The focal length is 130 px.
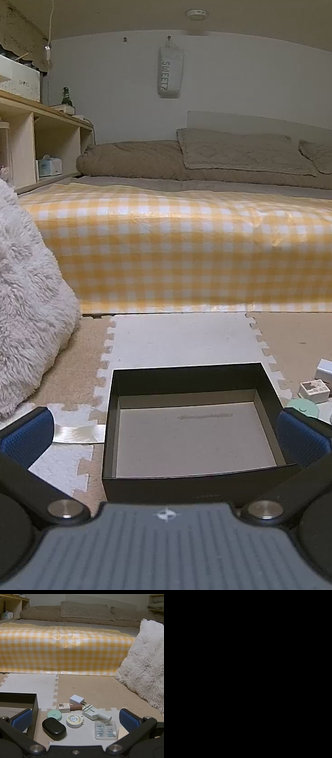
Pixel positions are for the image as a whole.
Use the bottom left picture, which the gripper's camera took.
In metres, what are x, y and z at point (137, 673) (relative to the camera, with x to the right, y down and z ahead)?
(0.250, -0.011, 0.576)

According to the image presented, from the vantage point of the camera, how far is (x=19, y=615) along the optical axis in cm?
150.7

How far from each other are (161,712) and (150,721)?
51.2cm

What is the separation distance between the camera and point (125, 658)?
69.2 cm

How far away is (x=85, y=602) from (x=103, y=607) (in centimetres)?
29.6

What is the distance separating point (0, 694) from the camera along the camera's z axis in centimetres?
41.9

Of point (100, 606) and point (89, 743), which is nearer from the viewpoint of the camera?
point (89, 743)

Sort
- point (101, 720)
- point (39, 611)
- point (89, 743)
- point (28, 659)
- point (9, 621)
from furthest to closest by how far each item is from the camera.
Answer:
point (39, 611) > point (9, 621) > point (28, 659) > point (101, 720) > point (89, 743)

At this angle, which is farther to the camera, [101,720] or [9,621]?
[9,621]

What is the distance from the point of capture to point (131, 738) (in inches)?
2.50

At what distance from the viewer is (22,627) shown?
732 millimetres

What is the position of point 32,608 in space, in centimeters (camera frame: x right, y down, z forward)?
(-66.8, -90.7, 156.2)

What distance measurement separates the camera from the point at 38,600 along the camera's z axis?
1.74 m

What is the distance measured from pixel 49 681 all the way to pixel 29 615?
1282 millimetres

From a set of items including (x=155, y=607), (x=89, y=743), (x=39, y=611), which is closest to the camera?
(x=89, y=743)

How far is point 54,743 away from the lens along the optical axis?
34.3cm

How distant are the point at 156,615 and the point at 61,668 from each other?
1.99 m

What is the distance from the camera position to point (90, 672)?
748mm

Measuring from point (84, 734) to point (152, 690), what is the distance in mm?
340

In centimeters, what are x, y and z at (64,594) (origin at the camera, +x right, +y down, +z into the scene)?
(-25.2, -122.7, 175.7)

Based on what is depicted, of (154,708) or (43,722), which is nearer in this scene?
(43,722)

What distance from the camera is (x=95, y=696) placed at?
57.2cm

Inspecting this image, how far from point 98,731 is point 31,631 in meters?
0.55
